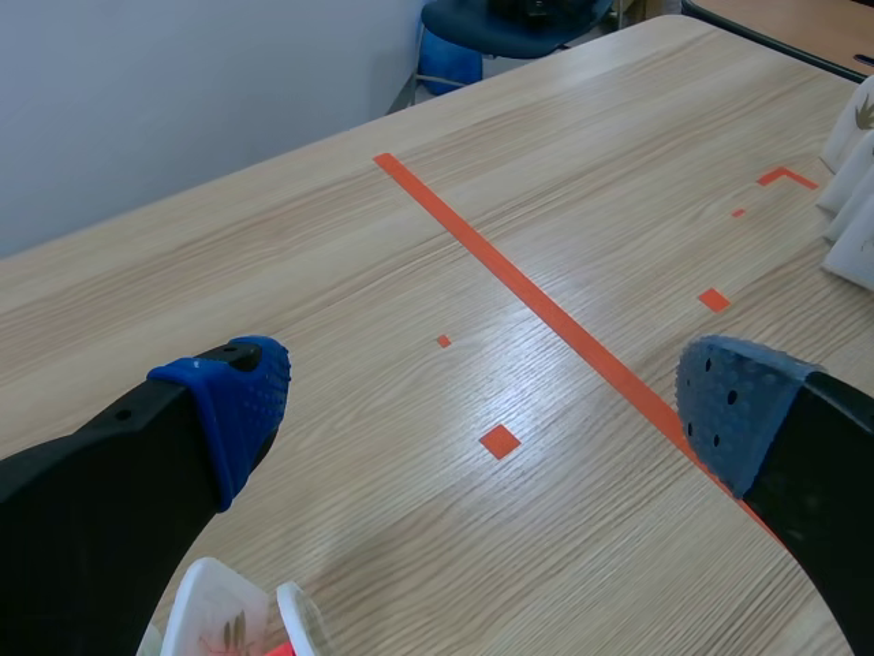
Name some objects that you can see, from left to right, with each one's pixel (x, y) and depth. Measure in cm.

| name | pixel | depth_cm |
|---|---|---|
| white plastic container | [216, 610] | 23.2 |
| blue plastic bag | [439, 58] | 177.5 |
| brown table | [443, 473] | 34.3 |
| blue chair | [467, 23] | 151.0 |

